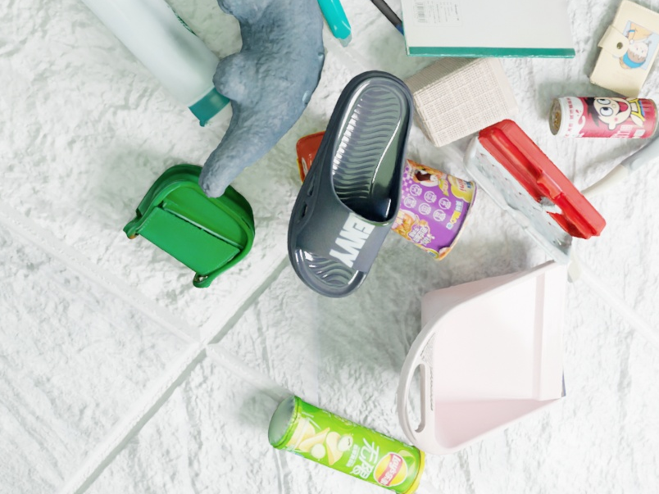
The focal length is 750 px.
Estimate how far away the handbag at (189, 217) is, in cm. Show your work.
Opposite edges: (150, 187), (244, 258)
Real size ≈ 14.0 cm
Size in pixels = √((244 - 150)² + (258 - 187)²) = 118 px
Depth = focal length · real size / size in pixels = 750 · 14.0 / 118 = 89.0 cm
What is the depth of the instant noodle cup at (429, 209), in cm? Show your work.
Opposite edges: (447, 173), (420, 248)
Real size ≈ 10.0 cm
Size in pixels = √((447 - 420)² + (248 - 173)²) = 80 px
Depth = focal length · real size / size in pixels = 750 · 10.0 / 80 = 93.8 cm
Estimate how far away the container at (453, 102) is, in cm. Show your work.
Opposite edges: (414, 115), (507, 76)
Real size ≈ 12.2 cm
Size in pixels = √((507 - 414)² + (115 - 76)²) = 101 px
Depth = focal length · real size / size in pixels = 750 · 12.2 / 101 = 90.6 cm
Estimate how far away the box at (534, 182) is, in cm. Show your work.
Opposite edges: (483, 128), (588, 239)
Real size ≈ 19.5 cm
Size in pixels = √((588 - 483)² + (239 - 128)²) = 153 px
Depth = focal length · real size / size in pixels = 750 · 19.5 / 153 = 95.6 cm
